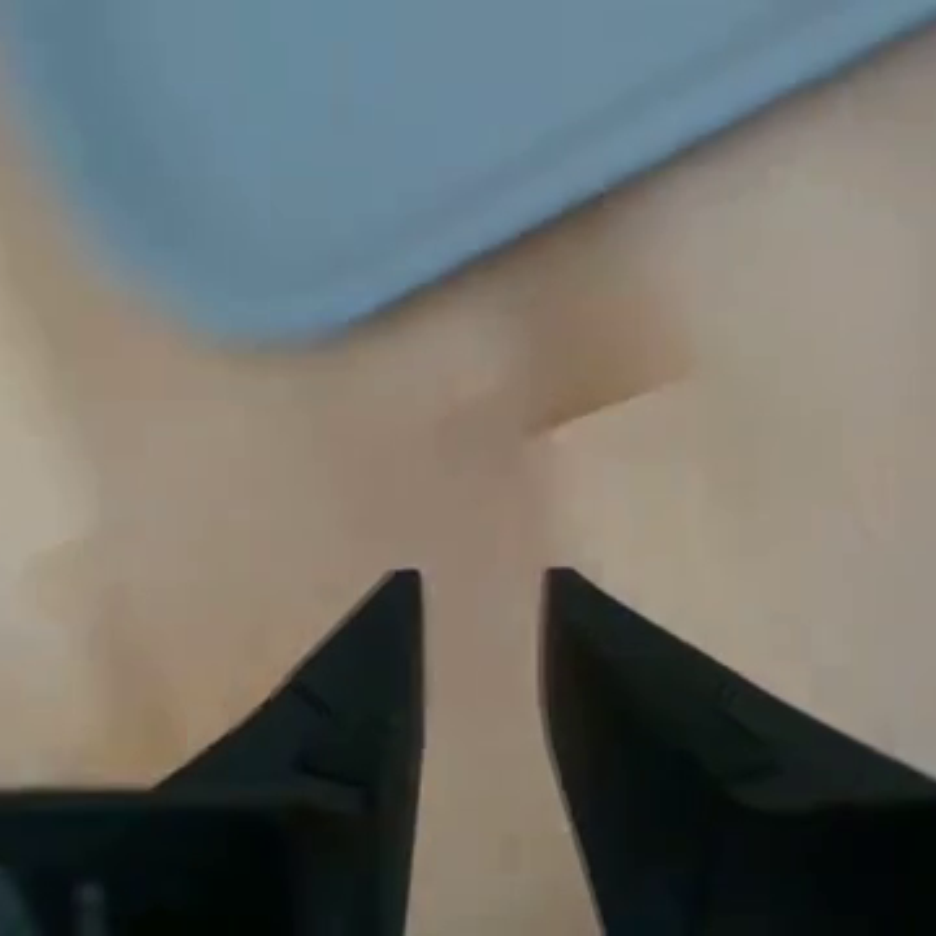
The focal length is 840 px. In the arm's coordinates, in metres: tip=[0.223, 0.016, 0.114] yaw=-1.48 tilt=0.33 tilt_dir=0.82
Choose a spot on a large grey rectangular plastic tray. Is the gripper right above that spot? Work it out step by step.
Large grey rectangular plastic tray: at (305, 146)
Where the gripper would land: (532, 482)
Offset right in the image: about -0.064 m
Offset up in the image: about 0.093 m
Image right, in the arm's axes = (cos(yaw), sin(yaw)) = (cos(-1.48), sin(-1.48)) = (0.091, -0.996)
Image up, in the arm's axes = (-sin(yaw), cos(yaw)) = (0.996, 0.091)
Move = offset right * image right + offset up * image up = -0.064 * (0.091, -0.996) + 0.093 * (0.996, 0.091) = (0.087, 0.072) m
Target = tip + move = (0.223, 0.016) + (0.087, 0.072) = (0.310, 0.088) m
Distance to move = sqrt(0.087^2 + 0.072^2) = 0.113 m
Lined up (within 0.02 m)? 0.113 >= 0.02, so no
